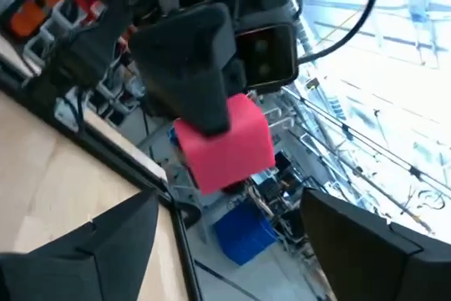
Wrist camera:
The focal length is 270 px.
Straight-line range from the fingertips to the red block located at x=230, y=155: 0.8 in.
